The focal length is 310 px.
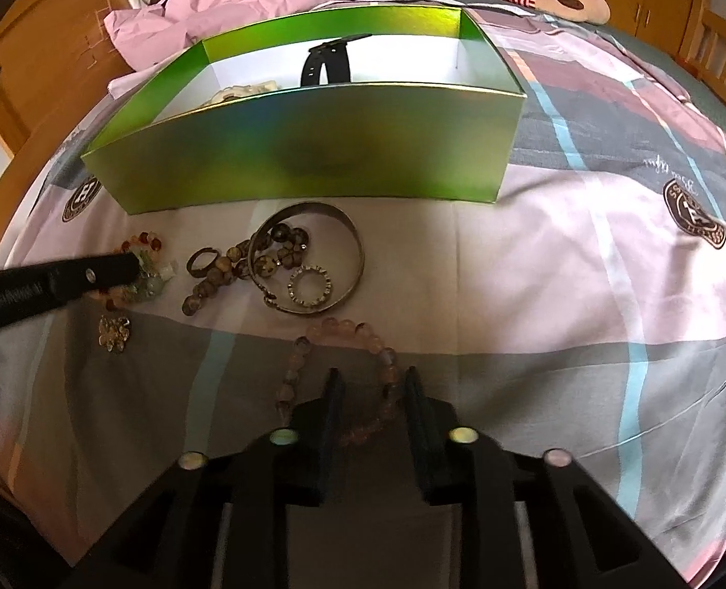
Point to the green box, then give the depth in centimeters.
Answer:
(303, 156), 14.8 centimeters

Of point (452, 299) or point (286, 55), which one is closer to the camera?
point (452, 299)

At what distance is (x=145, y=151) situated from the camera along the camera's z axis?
13.9 centimetres

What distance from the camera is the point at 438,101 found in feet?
0.366

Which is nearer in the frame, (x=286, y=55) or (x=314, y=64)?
(x=314, y=64)

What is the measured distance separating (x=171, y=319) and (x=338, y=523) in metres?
0.134

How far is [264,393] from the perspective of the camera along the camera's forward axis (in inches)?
5.09

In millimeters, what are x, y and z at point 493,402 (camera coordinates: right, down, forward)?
(54, 45, 117)

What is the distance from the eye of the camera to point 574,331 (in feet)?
0.410

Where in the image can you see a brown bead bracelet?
(216, 272)

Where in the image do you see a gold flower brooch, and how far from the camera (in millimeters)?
(113,332), 142 millimeters

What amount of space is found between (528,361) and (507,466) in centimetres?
7.5

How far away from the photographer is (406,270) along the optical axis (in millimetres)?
149

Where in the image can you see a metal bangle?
[307, 256]

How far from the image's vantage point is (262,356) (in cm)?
13.7

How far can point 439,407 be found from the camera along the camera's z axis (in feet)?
0.296

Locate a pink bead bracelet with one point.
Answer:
(339,368)

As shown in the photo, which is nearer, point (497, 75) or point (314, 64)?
point (497, 75)

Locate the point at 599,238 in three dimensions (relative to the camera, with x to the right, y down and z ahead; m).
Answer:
(0.141, -0.035, 0.146)

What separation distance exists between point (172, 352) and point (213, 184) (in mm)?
102

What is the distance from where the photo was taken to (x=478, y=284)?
14.2cm

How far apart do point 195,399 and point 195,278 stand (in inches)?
2.71
